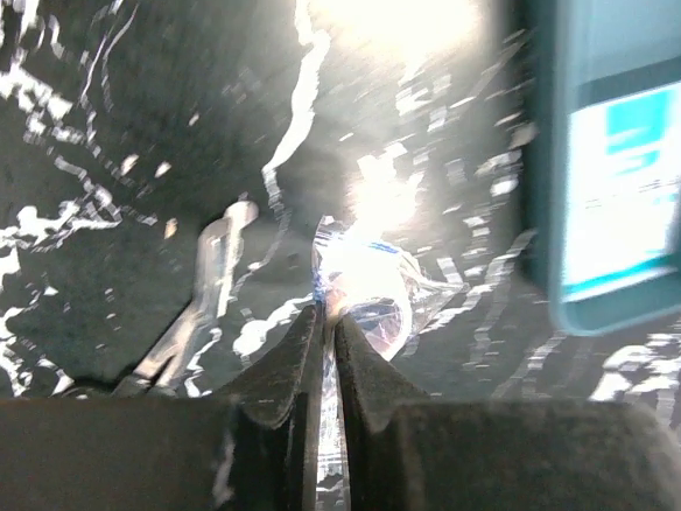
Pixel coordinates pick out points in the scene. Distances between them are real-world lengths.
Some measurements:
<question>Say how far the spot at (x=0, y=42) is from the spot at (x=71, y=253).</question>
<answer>about 75 mm</answer>
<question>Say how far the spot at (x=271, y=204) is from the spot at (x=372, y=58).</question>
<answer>about 66 mm</answer>
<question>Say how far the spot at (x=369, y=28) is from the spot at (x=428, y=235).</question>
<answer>about 87 mm</answer>
